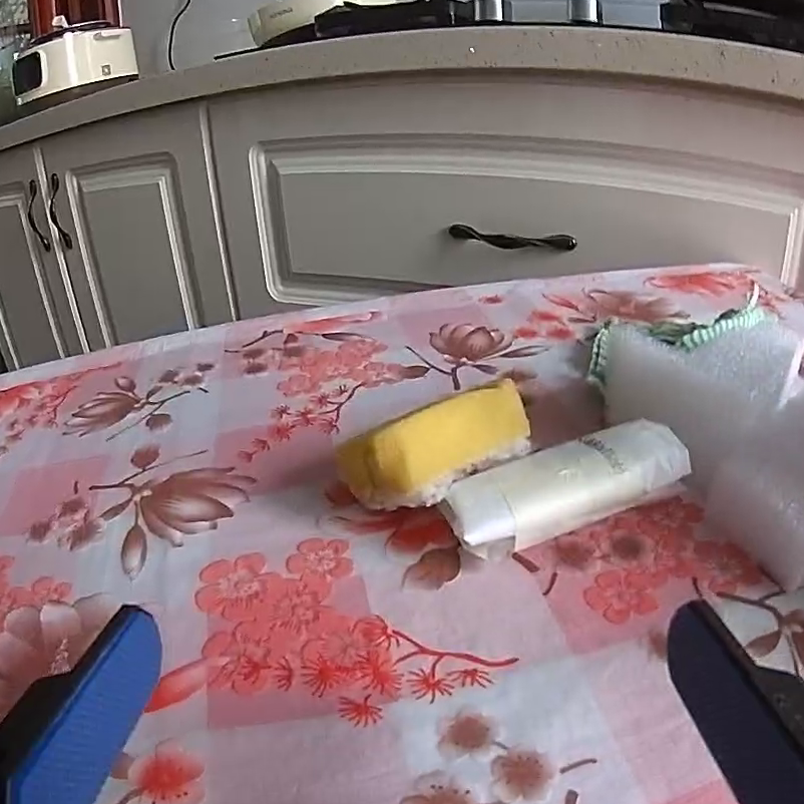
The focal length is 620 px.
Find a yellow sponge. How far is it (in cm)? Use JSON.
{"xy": [433, 441], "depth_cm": 20.9}
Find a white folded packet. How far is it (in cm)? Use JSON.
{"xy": [568, 496], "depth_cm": 20.5}
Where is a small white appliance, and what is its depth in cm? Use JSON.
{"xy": [72, 65], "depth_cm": 93.5}
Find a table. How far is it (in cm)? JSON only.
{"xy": [37, 481], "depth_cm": 26.8}
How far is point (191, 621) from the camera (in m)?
0.196
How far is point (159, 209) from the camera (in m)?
0.740
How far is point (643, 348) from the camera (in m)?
0.236
